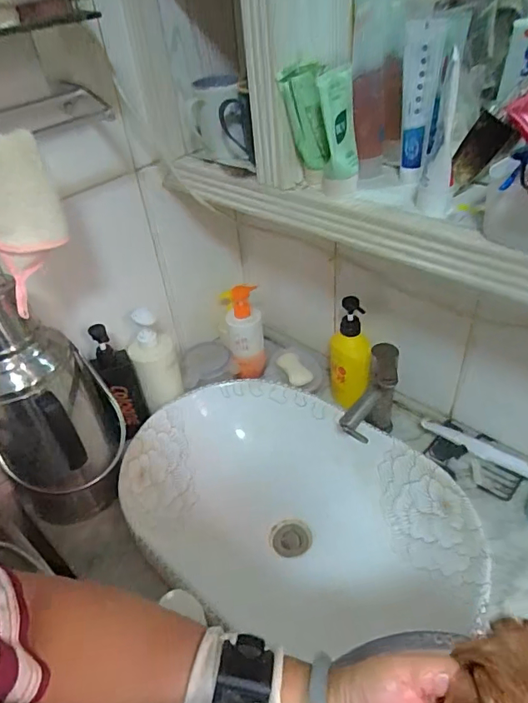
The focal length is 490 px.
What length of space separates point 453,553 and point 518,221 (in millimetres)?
469

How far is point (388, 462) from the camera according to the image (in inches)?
31.94

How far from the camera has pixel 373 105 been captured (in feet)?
1.957

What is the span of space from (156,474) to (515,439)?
59.6 cm

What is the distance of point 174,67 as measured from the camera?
0.845m

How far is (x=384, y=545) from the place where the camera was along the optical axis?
77.0 centimetres

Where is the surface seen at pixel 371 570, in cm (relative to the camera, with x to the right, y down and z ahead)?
(16.5, 33.8, 75.4)

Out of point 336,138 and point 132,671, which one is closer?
point 132,671

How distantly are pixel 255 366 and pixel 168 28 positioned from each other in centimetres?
59.2

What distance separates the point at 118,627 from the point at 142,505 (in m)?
0.476

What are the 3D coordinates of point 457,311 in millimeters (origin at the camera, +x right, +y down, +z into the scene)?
(283, -57, 720)

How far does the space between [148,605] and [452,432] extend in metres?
0.632

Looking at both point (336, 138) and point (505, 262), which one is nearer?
point (505, 262)

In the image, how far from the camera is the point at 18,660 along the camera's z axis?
27.9 centimetres

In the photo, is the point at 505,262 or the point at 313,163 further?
the point at 313,163

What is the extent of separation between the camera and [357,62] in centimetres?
56.3

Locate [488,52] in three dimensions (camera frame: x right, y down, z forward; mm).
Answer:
(550, -732, 1219)

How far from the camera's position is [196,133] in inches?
29.48

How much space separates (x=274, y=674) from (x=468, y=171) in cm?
52.7

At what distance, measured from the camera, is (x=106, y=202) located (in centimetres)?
75.3

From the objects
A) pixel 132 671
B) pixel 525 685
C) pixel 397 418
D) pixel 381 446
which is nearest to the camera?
pixel 525 685

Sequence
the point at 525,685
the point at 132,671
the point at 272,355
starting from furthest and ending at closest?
the point at 272,355 → the point at 132,671 → the point at 525,685

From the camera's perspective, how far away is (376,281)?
0.783m
